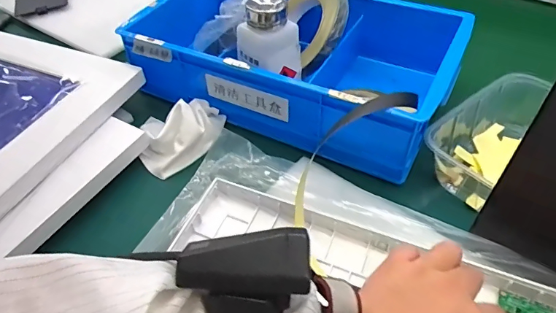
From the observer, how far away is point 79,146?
0.41m

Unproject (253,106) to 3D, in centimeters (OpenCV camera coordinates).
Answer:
(-2.6, -5.3, 43.9)

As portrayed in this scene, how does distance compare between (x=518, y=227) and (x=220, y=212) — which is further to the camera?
(x=220, y=212)

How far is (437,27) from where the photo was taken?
55.8 centimetres

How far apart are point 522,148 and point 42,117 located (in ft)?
1.40

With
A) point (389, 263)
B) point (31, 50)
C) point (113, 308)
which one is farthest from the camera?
point (31, 50)

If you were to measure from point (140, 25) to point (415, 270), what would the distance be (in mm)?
390

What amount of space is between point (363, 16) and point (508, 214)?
0.29m

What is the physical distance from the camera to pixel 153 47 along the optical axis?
45.1 cm

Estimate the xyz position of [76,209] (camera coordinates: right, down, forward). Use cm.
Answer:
(-18.6, 4.9, 37.9)

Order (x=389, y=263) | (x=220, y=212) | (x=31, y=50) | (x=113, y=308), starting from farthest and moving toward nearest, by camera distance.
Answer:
(x=31, y=50)
(x=220, y=212)
(x=389, y=263)
(x=113, y=308)

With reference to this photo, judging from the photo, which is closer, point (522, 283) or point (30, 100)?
point (522, 283)

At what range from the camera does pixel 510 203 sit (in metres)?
0.32

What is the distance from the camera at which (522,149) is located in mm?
301

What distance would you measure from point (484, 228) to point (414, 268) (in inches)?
3.92

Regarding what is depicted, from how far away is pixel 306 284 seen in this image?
221mm

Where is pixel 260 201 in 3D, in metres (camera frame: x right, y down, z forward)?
(-0.016, 0.039, 0.375)

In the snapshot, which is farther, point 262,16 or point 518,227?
point 262,16

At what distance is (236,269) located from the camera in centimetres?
21.9

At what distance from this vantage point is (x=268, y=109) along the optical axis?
0.43 meters

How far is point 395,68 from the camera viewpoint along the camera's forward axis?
56.8 cm

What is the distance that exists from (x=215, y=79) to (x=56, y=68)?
23.8 centimetres

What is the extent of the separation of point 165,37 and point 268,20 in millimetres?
190
